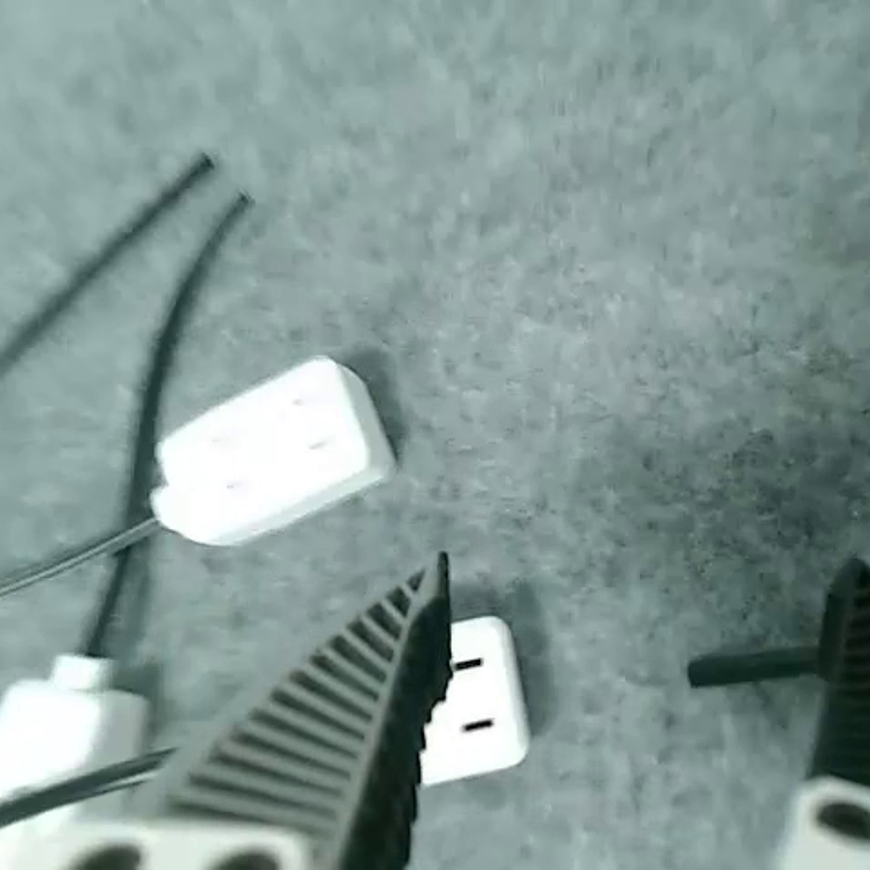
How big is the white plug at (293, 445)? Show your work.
Actual span ≈ 5.9 cm
Endpoints: (155, 512), (373, 407)
Span in the image = √((373 − 155)² + (512 − 407)²) = 242 px
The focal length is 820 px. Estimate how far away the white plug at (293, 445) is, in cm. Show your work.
Distance = focal length × actual span / span in the image = 820 × 5.9 / 242 = 20.0 cm
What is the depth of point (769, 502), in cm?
18.0
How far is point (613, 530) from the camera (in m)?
0.187
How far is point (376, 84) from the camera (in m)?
0.231
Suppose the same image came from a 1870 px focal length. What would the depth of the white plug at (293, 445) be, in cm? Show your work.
Distance = focal length × actual span / span in the image = 1870 × 5.9 / 242 = 45.6 cm
